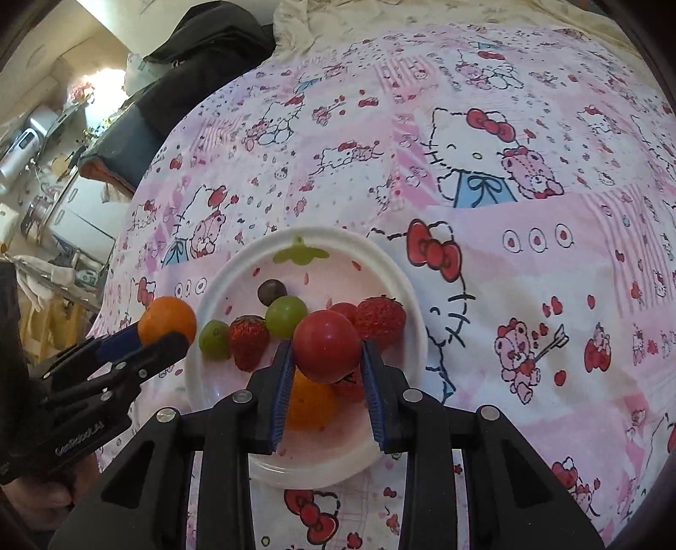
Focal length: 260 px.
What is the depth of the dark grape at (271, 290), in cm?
21.7
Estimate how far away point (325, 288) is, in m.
0.205
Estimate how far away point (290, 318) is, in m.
0.185
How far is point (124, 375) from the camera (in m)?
0.097
